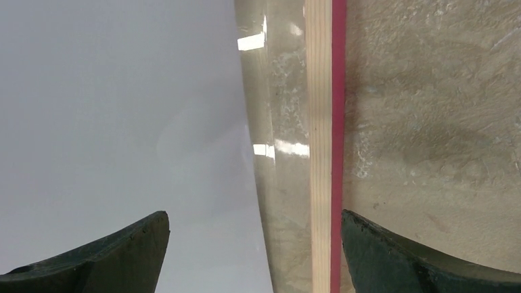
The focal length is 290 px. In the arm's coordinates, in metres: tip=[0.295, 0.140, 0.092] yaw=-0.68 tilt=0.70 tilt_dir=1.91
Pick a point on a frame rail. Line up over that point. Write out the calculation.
Frame rail: at (320, 135)
Spot straight below the gripper: (315, 166)
Error right in the picture ≈ 0.001 m
Error up in the picture ≈ 0.023 m
Picture right, in the arm's axes = (cos(yaw), sin(yaw)) = (cos(-0.68), sin(-0.68)) = (0.778, -0.629)
Picture up, in the arm's axes = (-sin(yaw), cos(yaw)) = (0.629, 0.778)
Move = error right * picture right + error up * picture up = 0.001 * (0.778, -0.629) + 0.023 * (0.629, 0.778) = (0.015, 0.017) m
Target = tip + move = (0.295, 0.140) + (0.015, 0.017) = (0.310, 0.157) m
Length of the move = sqrt(0.015^2 + 0.017^2) = 0.023 m
Lined up to begin with (within 0.02 m)? 0.023 >= 0.02, so no
